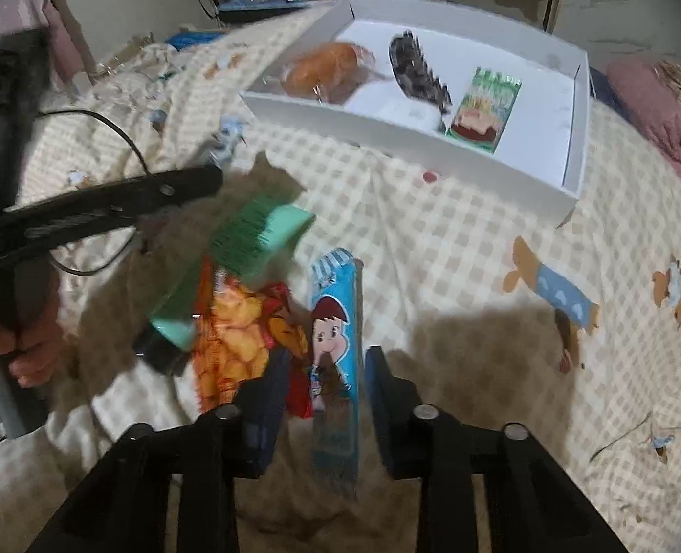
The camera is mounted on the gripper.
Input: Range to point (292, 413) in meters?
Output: In camera coordinates, point (292, 413) has a depth of 0.157 metres.
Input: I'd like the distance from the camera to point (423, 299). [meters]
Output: The distance from the camera to point (423, 299) is 0.151 metres.
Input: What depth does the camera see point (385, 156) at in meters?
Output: Point (385, 156) is at a depth of 0.201 metres.
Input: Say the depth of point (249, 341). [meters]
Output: Measured from the camera, point (249, 341) is 0.134 metres away.
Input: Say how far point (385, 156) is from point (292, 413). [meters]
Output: The actual distance between point (385, 156) and point (292, 413) is close to 0.179 metres.
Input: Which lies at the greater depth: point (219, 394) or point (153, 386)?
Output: Checking point (219, 394) against point (153, 386), the farther from the camera turns out to be point (153, 386).
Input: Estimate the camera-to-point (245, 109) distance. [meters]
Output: Point (245, 109) has a depth from the camera of 0.256 metres.
